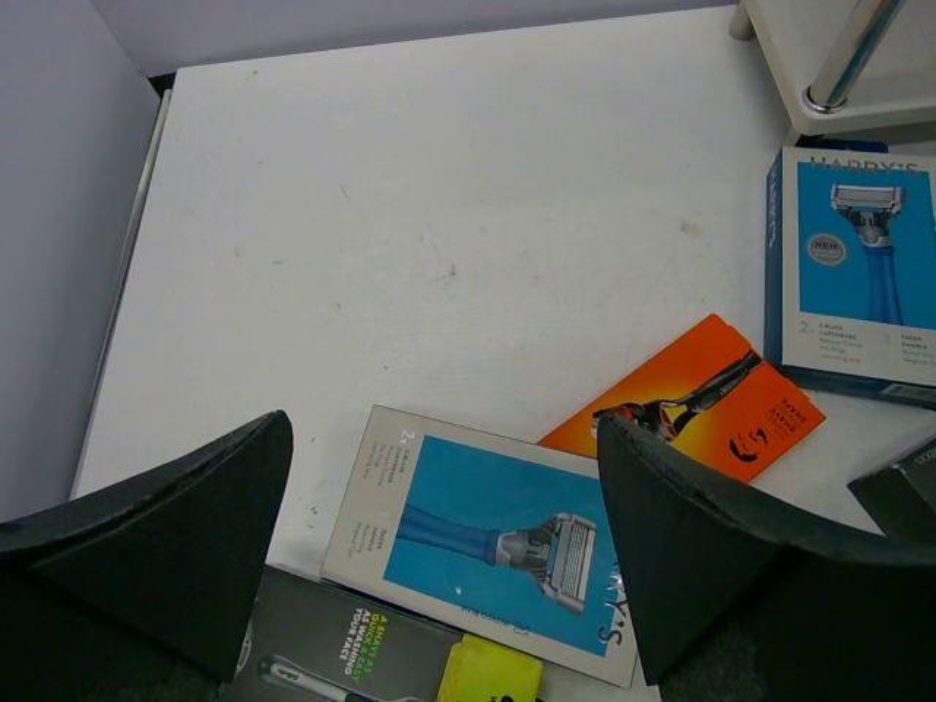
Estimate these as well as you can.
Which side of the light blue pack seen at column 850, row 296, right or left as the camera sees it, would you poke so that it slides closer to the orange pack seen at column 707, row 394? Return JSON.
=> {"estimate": "right"}
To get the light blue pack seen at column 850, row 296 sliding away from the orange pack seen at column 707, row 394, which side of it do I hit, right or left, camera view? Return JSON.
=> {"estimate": "left"}
